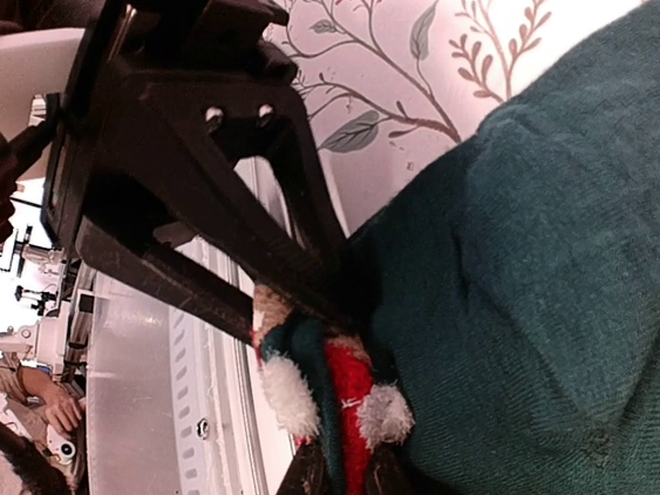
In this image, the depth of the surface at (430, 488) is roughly 7.5 cm.
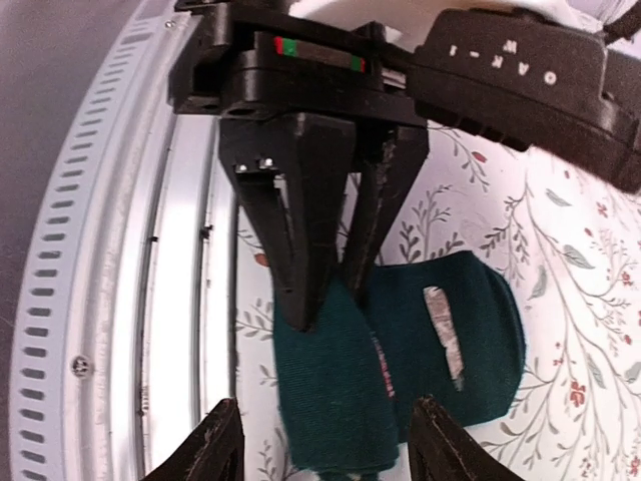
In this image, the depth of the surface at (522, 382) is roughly 14.7 cm.
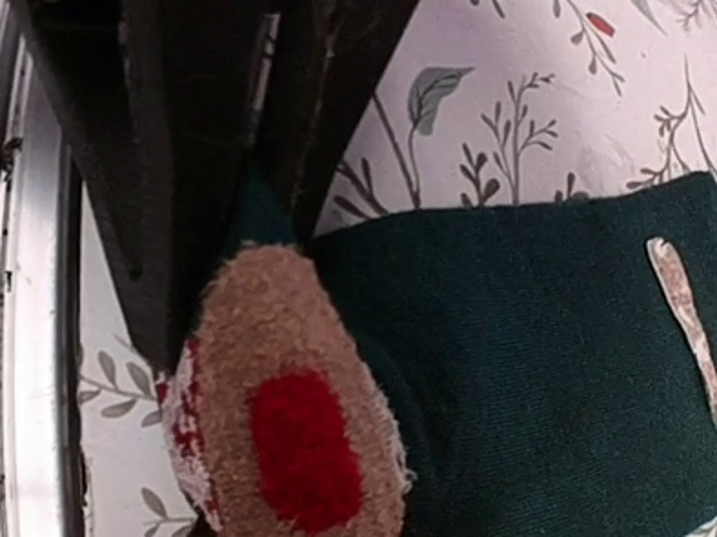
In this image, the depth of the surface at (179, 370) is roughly 8.5 cm.
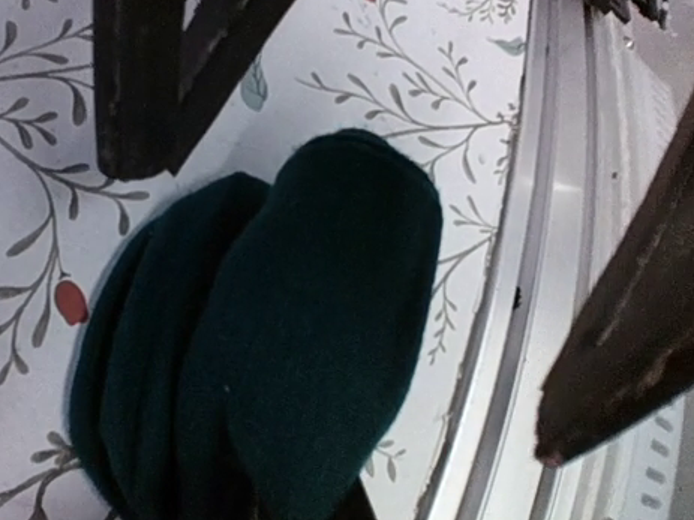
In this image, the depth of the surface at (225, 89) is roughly 8.9 cm.
